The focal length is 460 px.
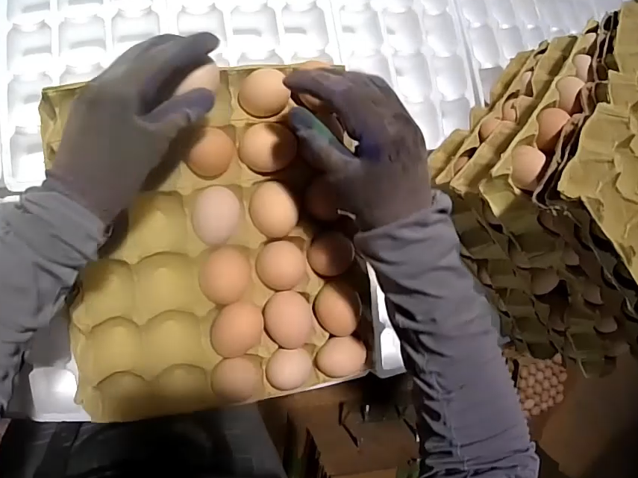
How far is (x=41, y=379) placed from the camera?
43.7cm

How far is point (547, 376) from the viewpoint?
1584 mm

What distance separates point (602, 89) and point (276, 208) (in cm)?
32.3

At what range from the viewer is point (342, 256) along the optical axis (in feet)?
1.293

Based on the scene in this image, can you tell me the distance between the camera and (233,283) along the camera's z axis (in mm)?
370

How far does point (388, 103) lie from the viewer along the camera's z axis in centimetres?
28.9

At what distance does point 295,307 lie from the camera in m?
0.390

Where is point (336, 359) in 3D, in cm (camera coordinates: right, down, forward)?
(1.9, 10.9, 40.9)

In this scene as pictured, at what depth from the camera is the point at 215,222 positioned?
0.361 m

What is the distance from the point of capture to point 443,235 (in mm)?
313

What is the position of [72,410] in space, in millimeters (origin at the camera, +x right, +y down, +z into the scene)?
(-251, 191, 412)

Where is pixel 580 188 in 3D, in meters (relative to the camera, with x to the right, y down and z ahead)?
(0.206, -0.032, 0.312)

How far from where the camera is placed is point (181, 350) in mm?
373
